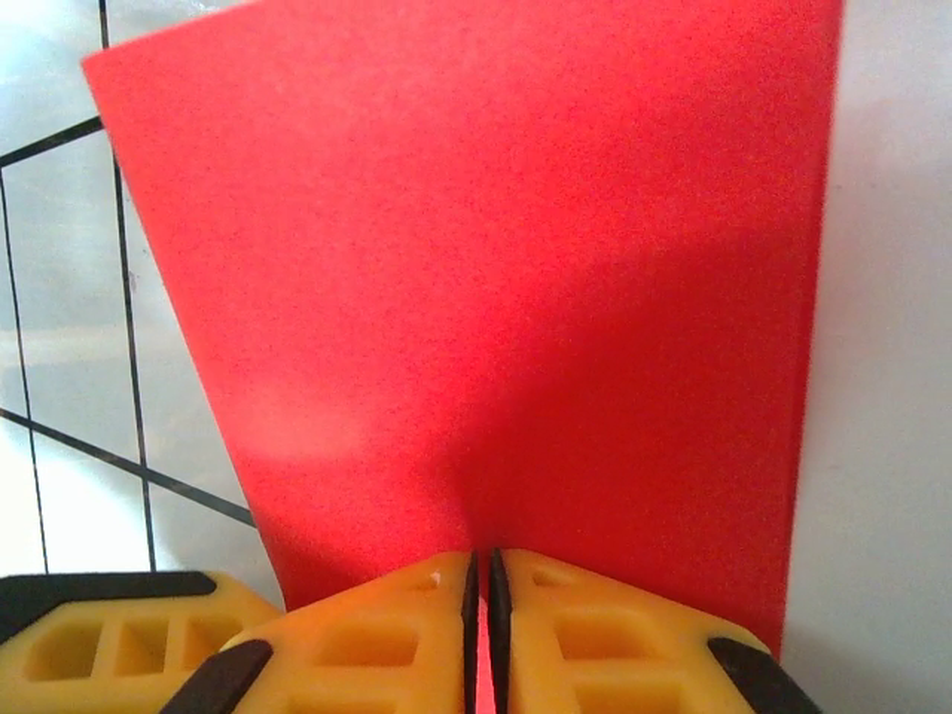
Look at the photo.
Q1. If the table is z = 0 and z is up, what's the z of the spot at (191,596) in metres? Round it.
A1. 0.02 meters

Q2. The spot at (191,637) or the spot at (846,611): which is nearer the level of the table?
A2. the spot at (846,611)

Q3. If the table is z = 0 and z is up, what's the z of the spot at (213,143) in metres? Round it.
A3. 0.02 meters

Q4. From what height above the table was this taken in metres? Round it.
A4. 0.07 meters

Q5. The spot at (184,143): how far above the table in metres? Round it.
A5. 0.02 meters

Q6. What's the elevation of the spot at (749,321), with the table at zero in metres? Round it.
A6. 0.00 meters

